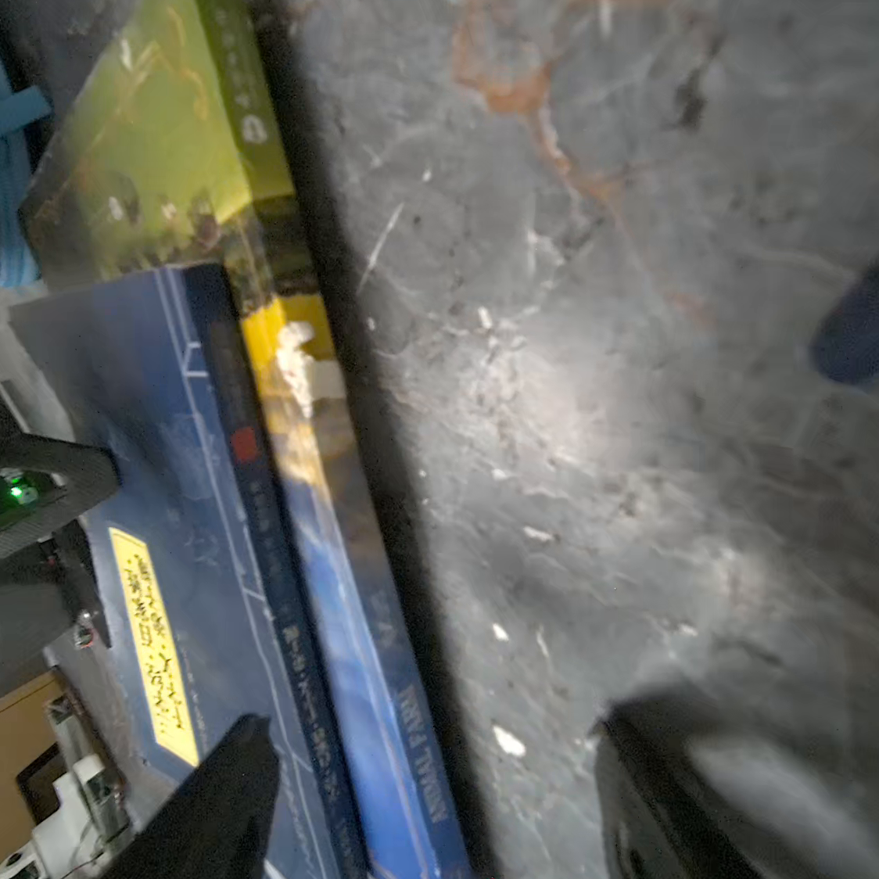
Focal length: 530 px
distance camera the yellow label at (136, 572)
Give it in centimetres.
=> 19.3 centimeters
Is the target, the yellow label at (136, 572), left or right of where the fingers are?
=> left
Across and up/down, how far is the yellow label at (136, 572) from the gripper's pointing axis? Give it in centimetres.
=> left by 11.5 centimeters, down by 3.9 centimeters
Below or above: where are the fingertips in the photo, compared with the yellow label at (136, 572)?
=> below
